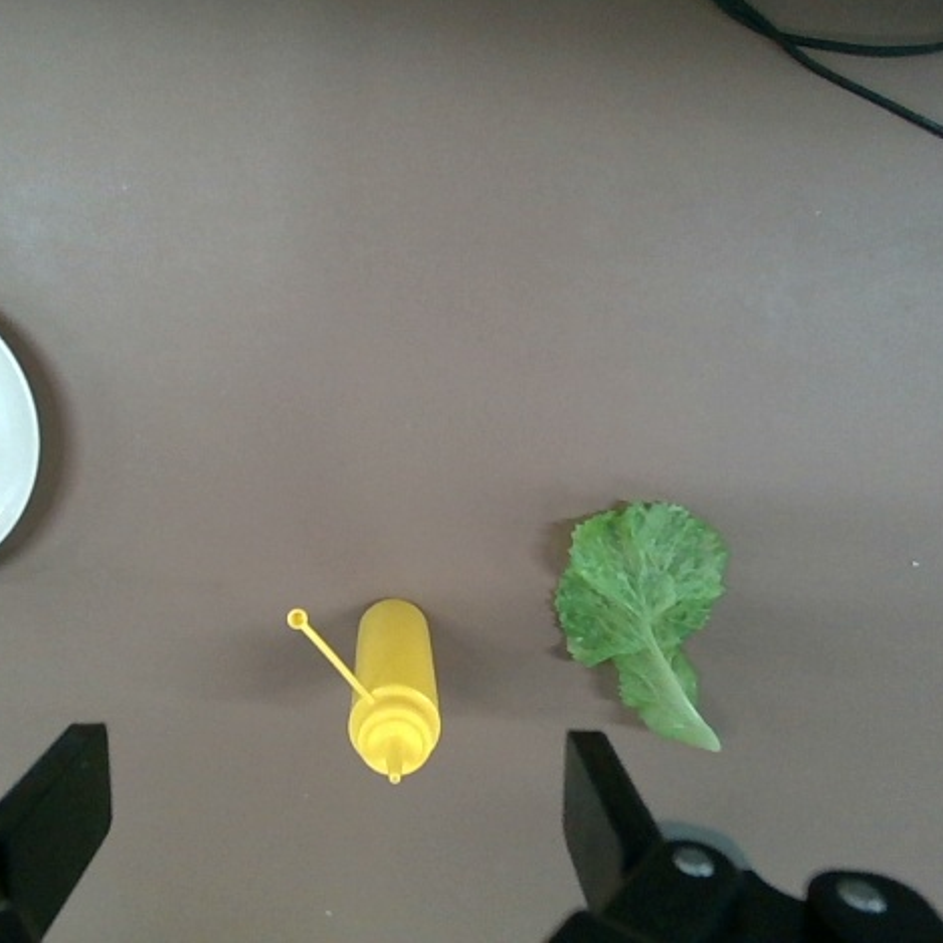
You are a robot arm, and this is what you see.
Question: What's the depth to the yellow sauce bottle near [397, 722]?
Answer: about 38.7 cm

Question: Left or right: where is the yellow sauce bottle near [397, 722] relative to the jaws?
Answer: right

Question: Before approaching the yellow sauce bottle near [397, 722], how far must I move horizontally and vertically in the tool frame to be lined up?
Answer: right: 1.4 cm and down: 9.5 cm

